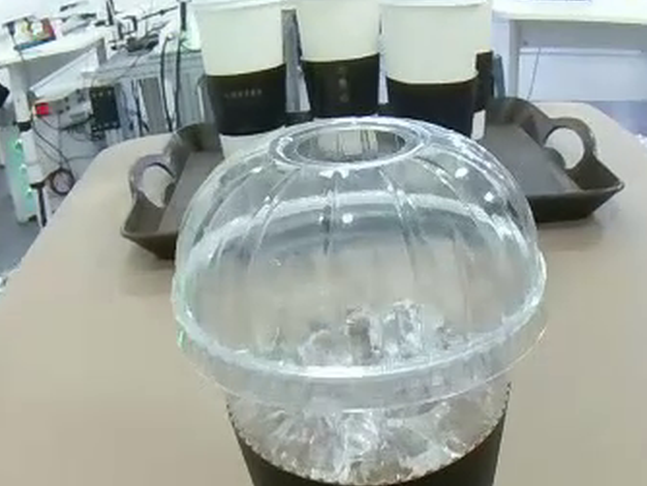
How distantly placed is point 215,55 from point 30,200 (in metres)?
2.468

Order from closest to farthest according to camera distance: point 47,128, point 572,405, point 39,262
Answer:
point 572,405 < point 39,262 < point 47,128

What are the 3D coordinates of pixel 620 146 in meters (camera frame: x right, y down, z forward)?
(0.305, -0.106, 0.680)

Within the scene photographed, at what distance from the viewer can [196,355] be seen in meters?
0.149

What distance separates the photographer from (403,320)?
13.5 cm

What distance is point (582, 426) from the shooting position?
0.313 m

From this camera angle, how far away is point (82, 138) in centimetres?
280.6

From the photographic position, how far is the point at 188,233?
0.156 meters

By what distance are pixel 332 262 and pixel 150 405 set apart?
0.263m

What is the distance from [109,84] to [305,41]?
171.5 centimetres

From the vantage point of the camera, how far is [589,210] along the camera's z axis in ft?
1.695

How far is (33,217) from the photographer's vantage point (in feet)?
9.431

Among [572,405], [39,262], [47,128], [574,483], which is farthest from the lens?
[47,128]

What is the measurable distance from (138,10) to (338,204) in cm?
258.5

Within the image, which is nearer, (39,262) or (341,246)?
(341,246)

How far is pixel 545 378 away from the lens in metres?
0.351

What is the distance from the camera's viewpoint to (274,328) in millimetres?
138

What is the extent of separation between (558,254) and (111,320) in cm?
31.0

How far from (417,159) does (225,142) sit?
1.763ft

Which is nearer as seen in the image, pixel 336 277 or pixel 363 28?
pixel 336 277

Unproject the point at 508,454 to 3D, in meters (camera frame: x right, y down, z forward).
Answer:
(0.084, 0.096, 0.303)

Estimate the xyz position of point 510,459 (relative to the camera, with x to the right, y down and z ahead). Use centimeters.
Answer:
(8.4, 9.8, 29.9)

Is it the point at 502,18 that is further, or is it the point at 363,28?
the point at 502,18
